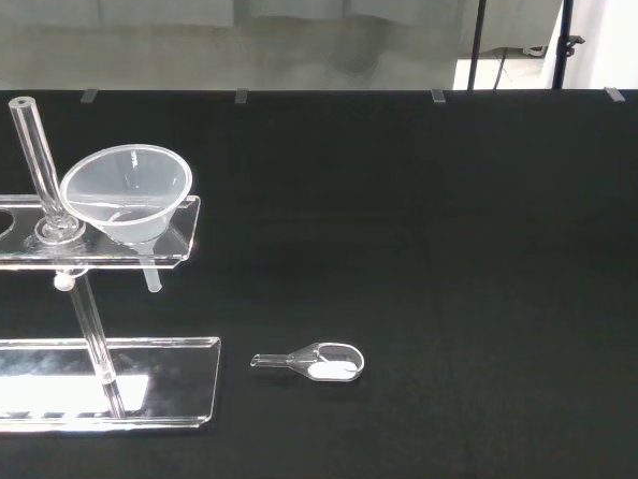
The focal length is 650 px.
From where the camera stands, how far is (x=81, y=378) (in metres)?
0.61

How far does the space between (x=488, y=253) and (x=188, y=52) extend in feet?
3.06

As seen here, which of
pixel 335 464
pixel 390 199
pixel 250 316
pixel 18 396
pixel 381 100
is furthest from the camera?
pixel 381 100

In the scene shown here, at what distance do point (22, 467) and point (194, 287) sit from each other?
0.24 meters

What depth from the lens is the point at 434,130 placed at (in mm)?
964

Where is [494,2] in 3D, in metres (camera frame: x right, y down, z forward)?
(0.549, -0.742, 2.070)

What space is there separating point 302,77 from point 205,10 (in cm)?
26.3

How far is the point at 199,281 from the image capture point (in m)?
0.71

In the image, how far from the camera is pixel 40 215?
19.27 inches

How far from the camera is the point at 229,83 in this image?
4.920 ft

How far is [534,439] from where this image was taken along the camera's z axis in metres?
0.57

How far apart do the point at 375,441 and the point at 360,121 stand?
1.792 ft

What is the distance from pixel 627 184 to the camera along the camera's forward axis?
866 millimetres

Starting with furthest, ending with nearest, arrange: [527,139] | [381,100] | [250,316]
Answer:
[381,100]
[527,139]
[250,316]

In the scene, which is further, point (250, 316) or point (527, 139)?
point (527, 139)

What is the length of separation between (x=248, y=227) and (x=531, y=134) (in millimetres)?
450

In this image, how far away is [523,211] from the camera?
2.681 feet

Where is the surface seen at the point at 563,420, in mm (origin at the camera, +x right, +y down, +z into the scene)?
(216, 160, 583)

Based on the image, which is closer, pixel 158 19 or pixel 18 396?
pixel 18 396

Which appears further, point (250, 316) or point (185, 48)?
point (185, 48)

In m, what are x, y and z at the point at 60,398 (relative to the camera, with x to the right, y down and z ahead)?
(-0.230, 0.143, 0.591)

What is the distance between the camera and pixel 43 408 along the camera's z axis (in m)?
0.58

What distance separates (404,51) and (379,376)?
1001mm
